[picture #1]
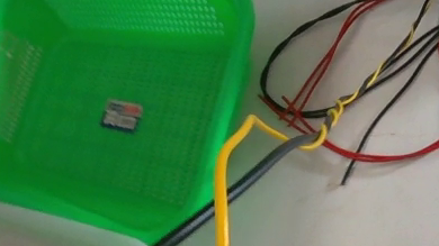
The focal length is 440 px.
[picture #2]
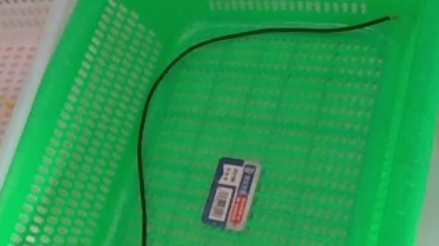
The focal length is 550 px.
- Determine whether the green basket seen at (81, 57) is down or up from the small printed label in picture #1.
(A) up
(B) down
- A
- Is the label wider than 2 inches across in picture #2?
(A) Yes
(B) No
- B
